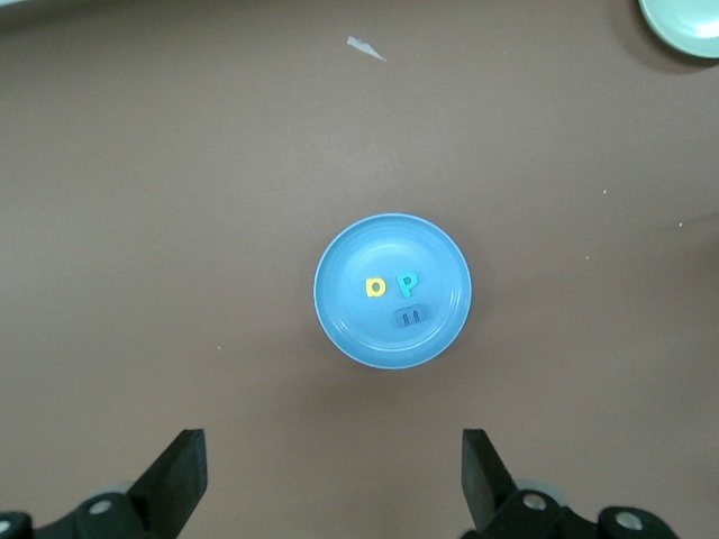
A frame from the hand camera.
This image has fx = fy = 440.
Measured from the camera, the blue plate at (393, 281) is 562 mm away.
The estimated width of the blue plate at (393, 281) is 197 mm.
